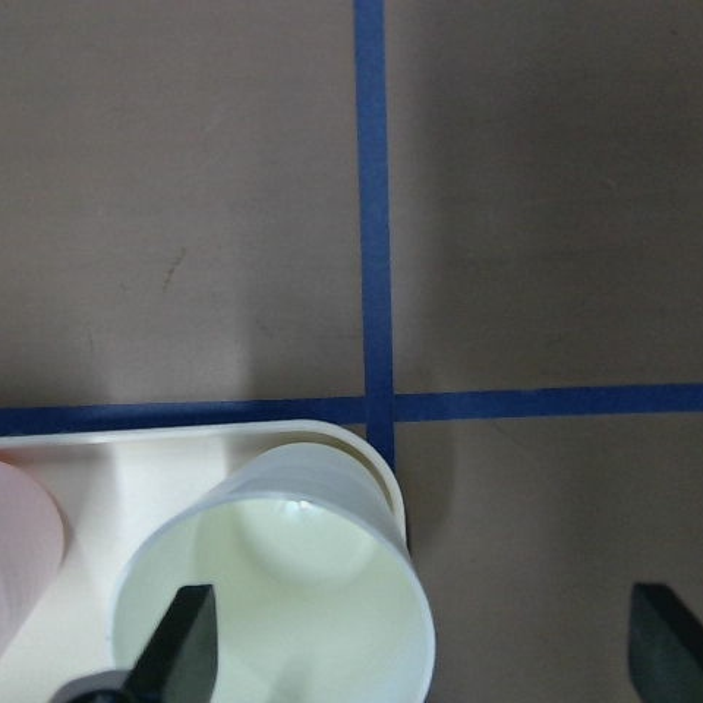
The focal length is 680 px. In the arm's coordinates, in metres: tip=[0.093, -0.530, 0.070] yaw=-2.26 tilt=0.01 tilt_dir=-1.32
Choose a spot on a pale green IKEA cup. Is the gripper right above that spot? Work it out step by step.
Pale green IKEA cup: at (273, 588)
Where the gripper would land: (412, 492)
Error right in the picture ≈ -0.051 m
Error up in the picture ≈ -0.034 m
Picture right, in the arm's axes = (cos(yaw), sin(yaw)) = (cos(-2.26), sin(-2.26)) = (-0.636, -0.772)
Picture up, in the arm's axes = (-sin(yaw), cos(yaw)) = (0.772, -0.636)
Move = error right × picture right + error up × picture up = -0.051 × (-0.636, -0.772) + (-0.034) × (0.772, -0.636) = (0.006, 0.061) m
New position = tip + move = (0.093, -0.530) + (0.006, 0.061) = (0.099, -0.469) m
Length of the move = √(0.006² + 0.061²) = 0.061 m
Lined up (within 0.02 m)? 0.061 ≥ 0.02, so no
